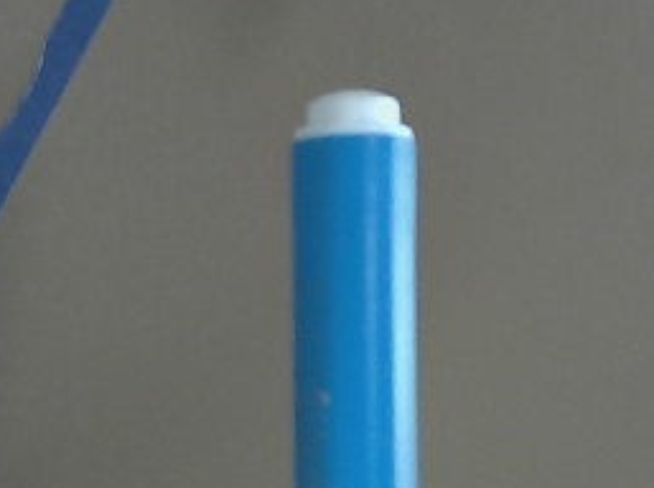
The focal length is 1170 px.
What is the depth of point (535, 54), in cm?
32.5
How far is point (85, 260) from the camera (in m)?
0.315
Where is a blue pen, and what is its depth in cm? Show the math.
Location: (357, 148)
Endpoints: (295, 460), (414, 459)
Span in pixels = sqrt((414 - 295)^2 + (460 - 459)^2) = 119 px
Physical span: about 1.3 cm
Depth = focal length * physical span / span in pixels = 1170 * 1.3 / 119 = 12.8 cm
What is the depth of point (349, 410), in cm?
12.5
